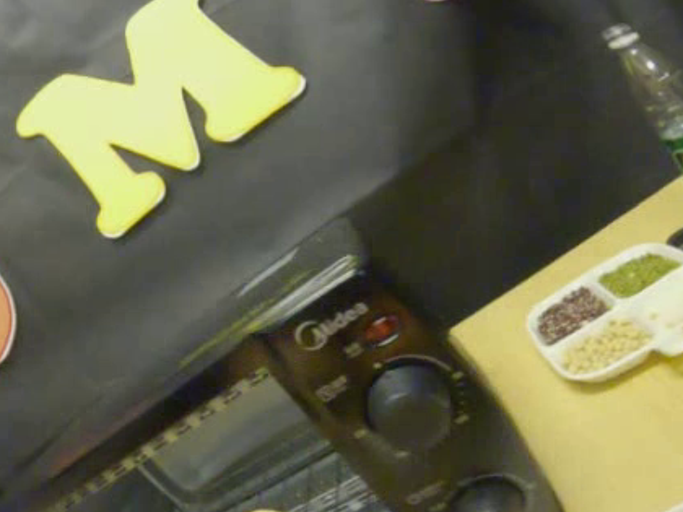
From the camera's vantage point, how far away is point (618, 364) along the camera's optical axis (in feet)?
1.11

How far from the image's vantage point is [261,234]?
0.66 meters

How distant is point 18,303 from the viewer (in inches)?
26.47

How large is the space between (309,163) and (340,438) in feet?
1.67

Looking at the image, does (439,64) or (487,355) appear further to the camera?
(439,64)

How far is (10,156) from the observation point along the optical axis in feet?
2.22

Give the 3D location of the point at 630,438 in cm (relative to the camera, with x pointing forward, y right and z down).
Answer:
(28.1, 19.1, 11.4)

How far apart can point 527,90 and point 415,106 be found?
158 millimetres

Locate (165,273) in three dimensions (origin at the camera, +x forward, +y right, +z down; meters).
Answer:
(0.663, -0.230, 0.022)

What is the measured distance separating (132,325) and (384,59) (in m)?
0.53

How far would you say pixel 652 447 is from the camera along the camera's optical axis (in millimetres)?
260

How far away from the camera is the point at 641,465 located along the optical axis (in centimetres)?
25.4

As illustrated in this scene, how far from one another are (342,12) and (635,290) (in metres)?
0.52

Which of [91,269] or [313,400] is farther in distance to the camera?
[91,269]

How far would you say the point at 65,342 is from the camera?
2.199 feet

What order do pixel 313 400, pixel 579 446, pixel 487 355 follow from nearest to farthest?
pixel 313 400, pixel 579 446, pixel 487 355

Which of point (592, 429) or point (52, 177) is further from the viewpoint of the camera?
point (52, 177)

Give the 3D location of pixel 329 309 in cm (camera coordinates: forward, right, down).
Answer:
(19.3, -0.4, 2.2)

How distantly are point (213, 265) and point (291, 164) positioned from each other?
0.18 meters

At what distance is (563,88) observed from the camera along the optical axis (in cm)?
64.0

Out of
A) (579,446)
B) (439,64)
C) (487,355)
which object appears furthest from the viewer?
(439,64)

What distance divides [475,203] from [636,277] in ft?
0.87

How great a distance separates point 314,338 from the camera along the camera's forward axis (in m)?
0.20
